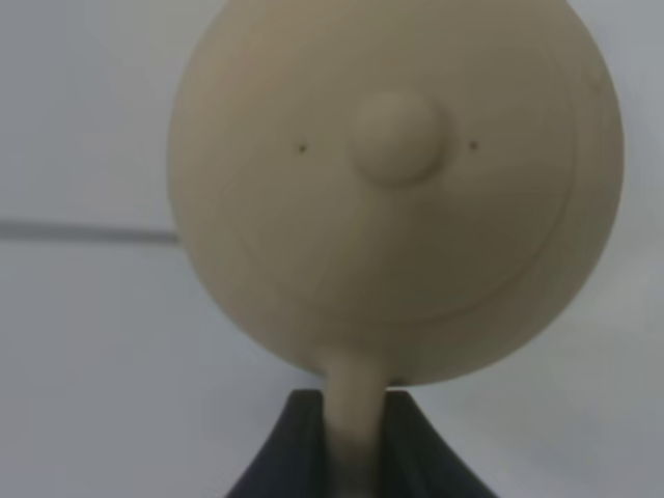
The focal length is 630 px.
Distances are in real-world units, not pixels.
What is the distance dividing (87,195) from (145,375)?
0.078 m

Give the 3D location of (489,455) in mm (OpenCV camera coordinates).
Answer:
(61, 81, 246)

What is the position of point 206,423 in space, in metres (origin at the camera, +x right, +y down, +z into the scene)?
(-0.054, 0.077, 0.276)

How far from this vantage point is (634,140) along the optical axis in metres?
0.196

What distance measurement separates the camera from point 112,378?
262mm

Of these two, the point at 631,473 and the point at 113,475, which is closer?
the point at 631,473

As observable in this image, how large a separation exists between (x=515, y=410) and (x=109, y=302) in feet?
0.541

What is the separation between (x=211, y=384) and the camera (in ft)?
0.912

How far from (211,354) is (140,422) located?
0.040 meters

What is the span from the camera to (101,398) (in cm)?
26.2

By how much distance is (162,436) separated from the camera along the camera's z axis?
0.269 meters

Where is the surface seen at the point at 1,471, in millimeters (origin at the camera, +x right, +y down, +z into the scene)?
(-134, 91, 257)

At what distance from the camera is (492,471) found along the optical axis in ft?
0.806

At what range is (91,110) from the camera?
0.843 feet

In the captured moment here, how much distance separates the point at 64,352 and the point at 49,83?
0.108m

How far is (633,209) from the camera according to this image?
7.82 inches

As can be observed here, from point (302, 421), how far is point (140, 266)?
18.1 cm

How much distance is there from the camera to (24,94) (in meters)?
0.251

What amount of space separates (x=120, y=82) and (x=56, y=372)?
121 mm
